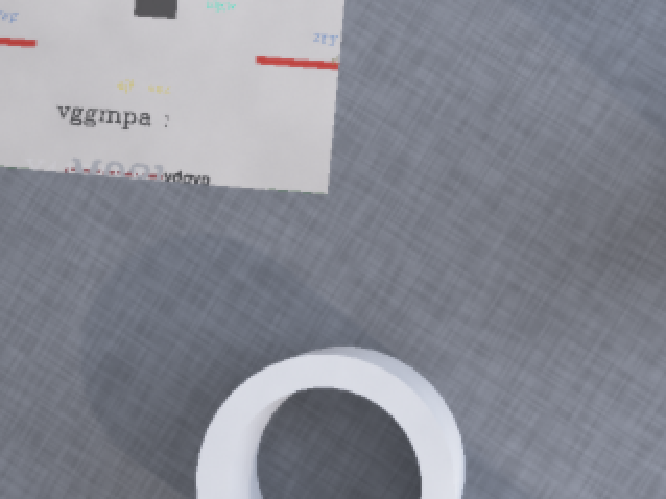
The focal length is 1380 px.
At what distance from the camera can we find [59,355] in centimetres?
60.3

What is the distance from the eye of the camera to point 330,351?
21.66 inches

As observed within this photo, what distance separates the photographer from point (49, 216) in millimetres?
604

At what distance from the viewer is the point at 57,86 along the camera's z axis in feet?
1.98

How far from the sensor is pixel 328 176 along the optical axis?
1.911ft

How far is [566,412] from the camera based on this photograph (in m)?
0.56

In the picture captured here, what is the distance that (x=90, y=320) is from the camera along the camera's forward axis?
23.64 inches

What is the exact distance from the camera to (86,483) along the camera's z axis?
1.969 feet
